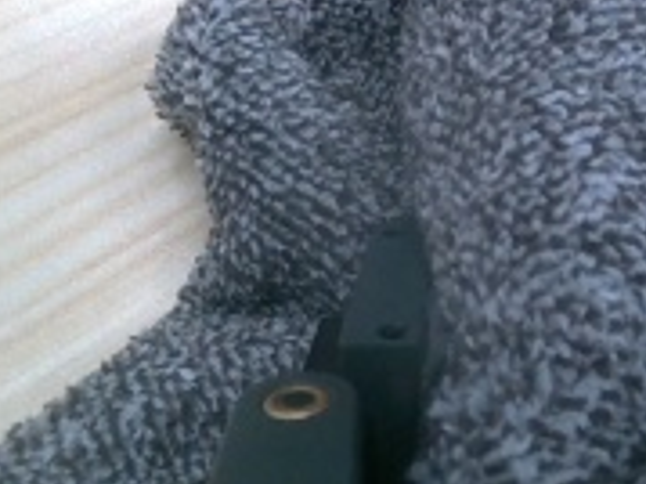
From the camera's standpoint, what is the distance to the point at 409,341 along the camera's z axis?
6.8 cm

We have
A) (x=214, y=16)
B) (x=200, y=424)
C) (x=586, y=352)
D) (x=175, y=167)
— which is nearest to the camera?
(x=586, y=352)

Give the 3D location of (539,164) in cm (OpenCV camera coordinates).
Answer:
(2.0, -0.7, 7.0)

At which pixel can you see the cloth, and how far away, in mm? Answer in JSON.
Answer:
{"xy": [561, 66], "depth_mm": 73}

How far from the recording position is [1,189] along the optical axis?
0.13m

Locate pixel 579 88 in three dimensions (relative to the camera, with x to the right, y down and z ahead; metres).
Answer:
(0.024, -0.015, 0.071)

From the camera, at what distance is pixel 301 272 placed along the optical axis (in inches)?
3.79

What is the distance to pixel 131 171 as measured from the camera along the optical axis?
0.13 m

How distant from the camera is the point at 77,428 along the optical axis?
0.289ft

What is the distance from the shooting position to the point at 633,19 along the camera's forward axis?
0.240ft

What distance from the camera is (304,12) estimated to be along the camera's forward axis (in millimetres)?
108

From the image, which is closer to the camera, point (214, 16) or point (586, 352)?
point (586, 352)

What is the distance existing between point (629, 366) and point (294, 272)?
0.151ft

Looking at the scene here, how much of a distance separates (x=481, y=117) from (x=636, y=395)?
0.03 meters

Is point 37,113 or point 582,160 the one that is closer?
point 582,160

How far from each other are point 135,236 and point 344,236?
0.05 metres

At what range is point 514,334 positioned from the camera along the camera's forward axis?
0.208ft
